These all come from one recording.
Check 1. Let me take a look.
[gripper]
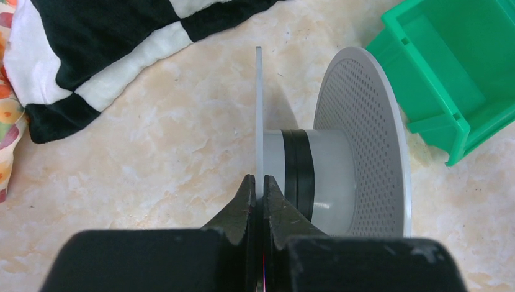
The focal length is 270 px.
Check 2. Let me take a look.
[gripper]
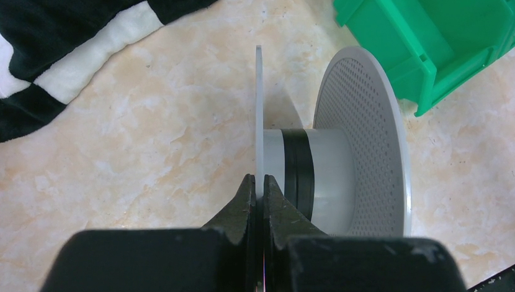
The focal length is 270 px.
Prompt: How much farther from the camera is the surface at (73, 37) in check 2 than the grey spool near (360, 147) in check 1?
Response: 3.2 inches

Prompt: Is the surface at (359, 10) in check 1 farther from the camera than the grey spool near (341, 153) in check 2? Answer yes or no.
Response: yes

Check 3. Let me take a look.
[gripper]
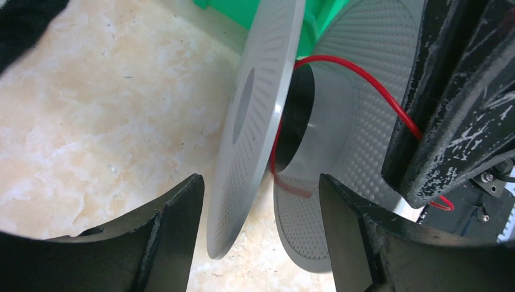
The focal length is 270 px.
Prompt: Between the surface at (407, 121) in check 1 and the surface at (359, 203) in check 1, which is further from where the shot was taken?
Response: the surface at (407, 121) in check 1

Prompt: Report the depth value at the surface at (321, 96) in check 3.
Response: 6.5 inches

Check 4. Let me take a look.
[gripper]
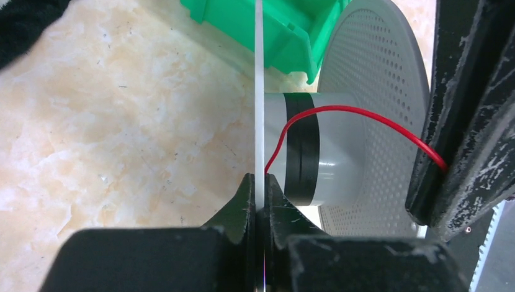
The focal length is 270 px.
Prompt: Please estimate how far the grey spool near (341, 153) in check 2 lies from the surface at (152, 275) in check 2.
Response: 6.4 inches

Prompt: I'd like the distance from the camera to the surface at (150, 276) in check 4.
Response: 1.3 inches

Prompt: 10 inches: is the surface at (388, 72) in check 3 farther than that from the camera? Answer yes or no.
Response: no

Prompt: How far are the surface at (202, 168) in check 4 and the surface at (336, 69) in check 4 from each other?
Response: 6.3 inches

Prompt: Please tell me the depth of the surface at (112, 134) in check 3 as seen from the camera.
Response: 10.2 inches

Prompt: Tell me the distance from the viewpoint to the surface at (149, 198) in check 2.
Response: 11.8 inches

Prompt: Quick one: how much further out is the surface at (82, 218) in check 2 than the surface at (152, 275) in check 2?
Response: 10.3 inches

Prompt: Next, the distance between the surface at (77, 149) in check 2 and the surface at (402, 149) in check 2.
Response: 12.6 inches

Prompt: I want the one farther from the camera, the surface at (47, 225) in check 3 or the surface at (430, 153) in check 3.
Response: the surface at (47, 225) in check 3

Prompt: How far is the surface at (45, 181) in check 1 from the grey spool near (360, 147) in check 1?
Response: 13.9 inches

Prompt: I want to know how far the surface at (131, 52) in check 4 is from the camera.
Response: 10.8 inches

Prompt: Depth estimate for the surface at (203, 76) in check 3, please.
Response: 11.3 inches

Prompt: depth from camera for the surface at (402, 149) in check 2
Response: 5.0 inches

